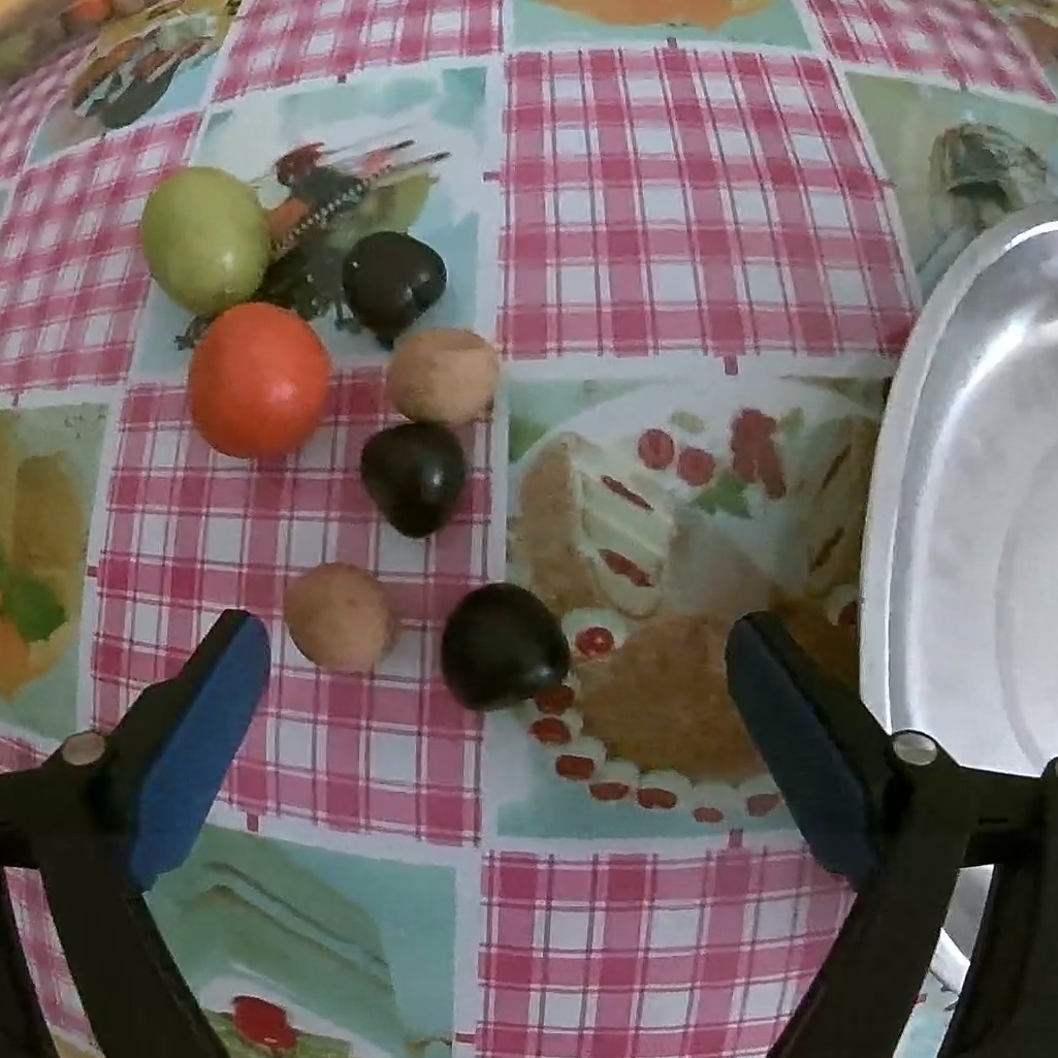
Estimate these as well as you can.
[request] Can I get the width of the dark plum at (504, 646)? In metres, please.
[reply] approximately 0.027 m
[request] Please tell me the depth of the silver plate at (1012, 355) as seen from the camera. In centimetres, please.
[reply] approximately 13.6 cm
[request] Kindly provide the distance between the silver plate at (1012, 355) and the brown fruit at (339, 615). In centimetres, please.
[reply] approximately 19.3 cm
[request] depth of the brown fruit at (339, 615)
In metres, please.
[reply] approximately 0.129 m
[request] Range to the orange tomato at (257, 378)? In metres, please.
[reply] approximately 0.138 m
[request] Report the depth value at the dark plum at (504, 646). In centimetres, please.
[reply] approximately 12.4 cm
